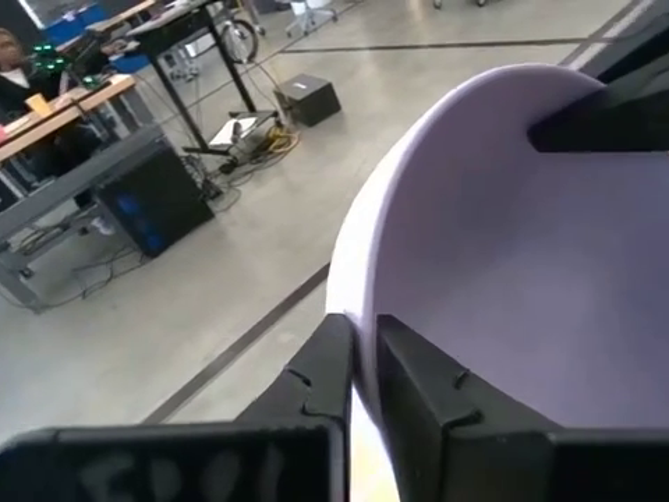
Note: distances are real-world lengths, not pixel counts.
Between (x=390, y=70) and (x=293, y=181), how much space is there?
140.8cm

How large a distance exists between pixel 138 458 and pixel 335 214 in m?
2.247

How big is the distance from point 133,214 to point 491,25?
9.439 ft

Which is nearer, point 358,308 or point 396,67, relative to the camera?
point 358,308

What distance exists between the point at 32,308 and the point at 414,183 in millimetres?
3095

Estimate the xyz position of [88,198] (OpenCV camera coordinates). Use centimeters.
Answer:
(-155.4, -33.0, 281.2)

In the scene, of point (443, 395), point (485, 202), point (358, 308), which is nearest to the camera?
point (443, 395)

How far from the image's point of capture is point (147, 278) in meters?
2.458

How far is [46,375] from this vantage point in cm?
210.8

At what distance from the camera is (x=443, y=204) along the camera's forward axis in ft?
0.458

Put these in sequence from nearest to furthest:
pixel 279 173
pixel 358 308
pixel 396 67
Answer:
pixel 358 308
pixel 279 173
pixel 396 67

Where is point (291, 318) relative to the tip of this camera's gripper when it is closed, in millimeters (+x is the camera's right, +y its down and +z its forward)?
(-179, 251, 1697)

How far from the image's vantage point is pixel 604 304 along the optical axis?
0.508 feet

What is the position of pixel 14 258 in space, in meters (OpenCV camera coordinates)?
(-1.944, 0.047, 2.685)

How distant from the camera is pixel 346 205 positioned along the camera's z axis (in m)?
2.291

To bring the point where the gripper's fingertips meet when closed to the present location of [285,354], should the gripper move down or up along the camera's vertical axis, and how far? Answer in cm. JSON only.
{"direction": "down", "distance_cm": 36.7}

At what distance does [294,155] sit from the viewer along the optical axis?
2.951 meters

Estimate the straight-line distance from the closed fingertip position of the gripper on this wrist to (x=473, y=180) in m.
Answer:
0.065

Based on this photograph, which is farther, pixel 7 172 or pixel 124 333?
pixel 7 172

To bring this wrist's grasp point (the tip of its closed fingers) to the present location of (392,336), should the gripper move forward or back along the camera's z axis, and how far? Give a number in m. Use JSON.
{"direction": "back", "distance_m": 0.018}

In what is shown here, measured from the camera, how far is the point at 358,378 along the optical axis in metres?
0.096

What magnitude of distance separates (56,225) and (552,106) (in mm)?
3212

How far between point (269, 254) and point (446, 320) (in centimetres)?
209.8

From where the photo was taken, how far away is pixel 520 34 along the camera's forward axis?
308.0cm

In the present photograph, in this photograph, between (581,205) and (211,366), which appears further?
(211,366)

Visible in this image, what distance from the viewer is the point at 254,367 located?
66.25 inches

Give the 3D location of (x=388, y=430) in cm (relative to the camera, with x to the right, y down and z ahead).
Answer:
(1.1, 3.6, 8.9)
